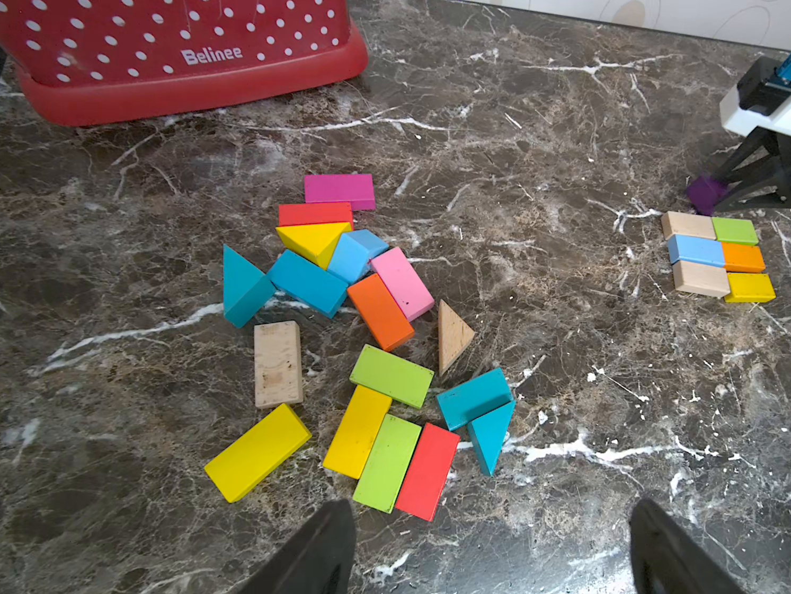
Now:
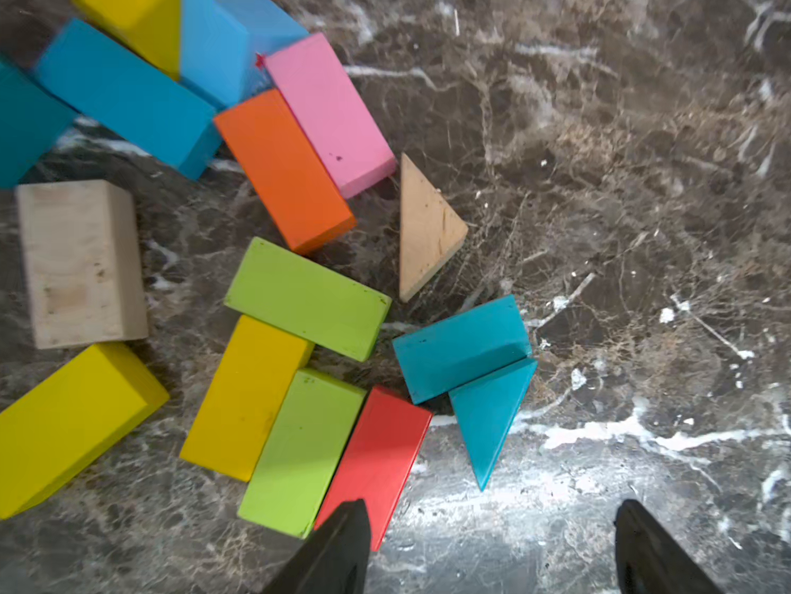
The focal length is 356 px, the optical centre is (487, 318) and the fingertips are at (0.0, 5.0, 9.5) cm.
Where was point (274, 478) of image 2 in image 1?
[373, 477]
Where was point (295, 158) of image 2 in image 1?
[386, 304]
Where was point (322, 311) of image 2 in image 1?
[400, 381]
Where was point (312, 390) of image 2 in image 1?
[394, 424]
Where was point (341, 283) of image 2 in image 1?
[410, 365]
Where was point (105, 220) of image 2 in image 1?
[293, 340]
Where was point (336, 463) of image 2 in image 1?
[407, 468]
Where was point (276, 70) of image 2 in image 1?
[376, 264]
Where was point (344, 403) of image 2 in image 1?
[411, 431]
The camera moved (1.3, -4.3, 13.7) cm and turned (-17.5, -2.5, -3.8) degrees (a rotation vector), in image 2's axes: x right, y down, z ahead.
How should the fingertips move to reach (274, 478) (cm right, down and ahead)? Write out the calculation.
In image 1: (373, 477)
Lens distortion: small
Corrected for the turn = (373, 477) rotated by (17.5, 2.5, 3.8) degrees = (392, 351)
Disparity in y = 351 - 478 = -127 px
Pixels from centre = 351 - 318 = 33 px
Depth = (focal length * move down - pixels from centre * move ahead) / disparity = (356 * (-4.3) - 33 * 13.7) / (-127) = (-1530.8 - 452.1) / (-127) = -1982.9 / (-127) = 15.6 cm
Right of the camera ≈ -9.4 cm
Down from the camera ≈ 6.6 cm
From the fingertips = (right, down, depth) - fingertips = (-9.4, 6.6, 15.6) - (0.0, 5.0, 9.5) = (-9.4, 1.6, 6.1) cm
If I closed now, would that point be between the fingertips? no
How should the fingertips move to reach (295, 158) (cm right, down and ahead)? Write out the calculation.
In image 1: (386, 304)
Lens distortion: small
Corrected for the turn = (386, 304) rotated by (17.5, 2.5, 3.8) degrees = (402, 184)
Disparity in x = 402 - 295 = 107 px
Pixels from centre = 402 - 487 = -85 px
Depth = (focal length * move right - pixels from centre * move ahead) / disparity = (356 * 1.3 - (-85) * 13.7) / 107 = (462.8 - (-1164.5)) / 107 = 1627.3 / 107 = 15.2 cm
Right of the camera ≈ -8.3 cm
Down from the camera ≈ -6.4 cm
From the fingertips = (right, down, depth) - fingertips = (-8.3, -6.4, 15.2) - (0.0, 5.0, 9.5) = (-8.3, -11.4, 5.7) cm
If I closed now, would that point be between the fingertips? no
